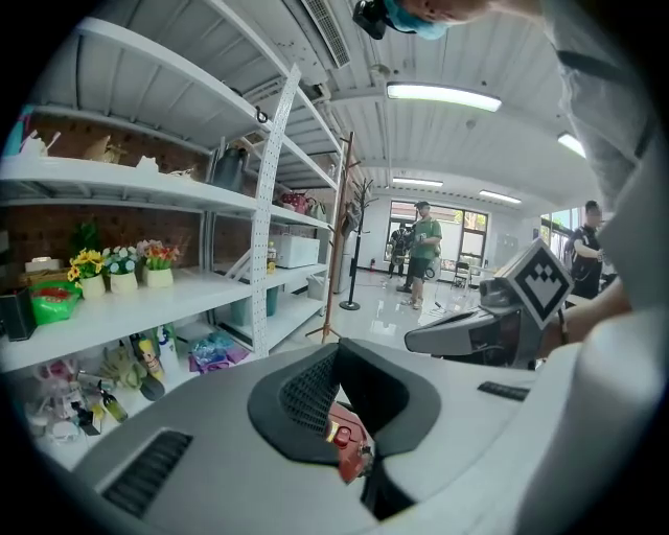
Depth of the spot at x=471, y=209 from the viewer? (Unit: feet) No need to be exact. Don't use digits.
thirteen feet
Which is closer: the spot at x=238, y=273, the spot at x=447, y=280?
the spot at x=238, y=273
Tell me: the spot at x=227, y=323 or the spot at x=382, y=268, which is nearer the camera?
the spot at x=227, y=323
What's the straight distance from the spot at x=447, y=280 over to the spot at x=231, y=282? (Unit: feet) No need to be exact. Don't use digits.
nineteen feet
